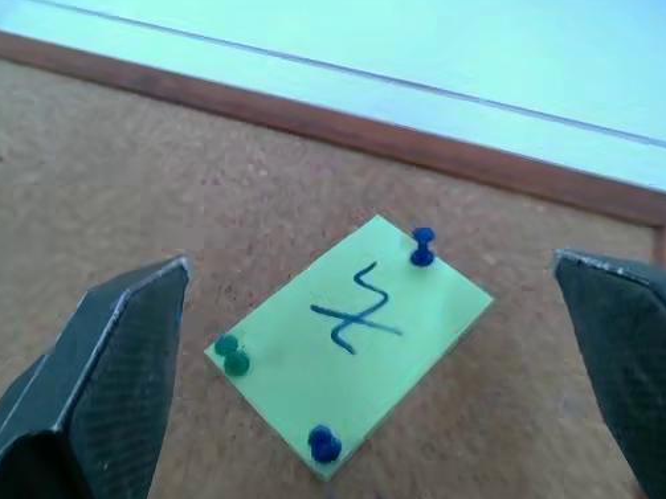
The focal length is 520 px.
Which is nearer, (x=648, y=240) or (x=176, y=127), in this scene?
(x=648, y=240)

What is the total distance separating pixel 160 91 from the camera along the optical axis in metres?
0.229

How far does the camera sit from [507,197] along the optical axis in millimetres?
195

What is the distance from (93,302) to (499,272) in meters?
0.135

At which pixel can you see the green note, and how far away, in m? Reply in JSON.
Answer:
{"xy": [350, 343], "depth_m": 0.159}

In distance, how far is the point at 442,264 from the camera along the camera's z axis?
0.177m

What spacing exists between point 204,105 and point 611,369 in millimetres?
189

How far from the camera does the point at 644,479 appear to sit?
78 millimetres

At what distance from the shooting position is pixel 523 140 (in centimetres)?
23.0

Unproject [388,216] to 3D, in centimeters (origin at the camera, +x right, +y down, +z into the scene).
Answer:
(2.0, -1.2, 19.0)

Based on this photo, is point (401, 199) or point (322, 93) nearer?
point (401, 199)

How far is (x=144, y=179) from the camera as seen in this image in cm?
20.0

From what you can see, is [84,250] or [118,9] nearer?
[84,250]

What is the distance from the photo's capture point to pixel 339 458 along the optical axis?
139 millimetres

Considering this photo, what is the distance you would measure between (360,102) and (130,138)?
10.6 cm

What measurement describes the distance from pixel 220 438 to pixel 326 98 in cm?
16.7

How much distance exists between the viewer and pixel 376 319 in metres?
0.164

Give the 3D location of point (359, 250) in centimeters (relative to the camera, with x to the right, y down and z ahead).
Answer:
(0.9, 0.0, 17.9)
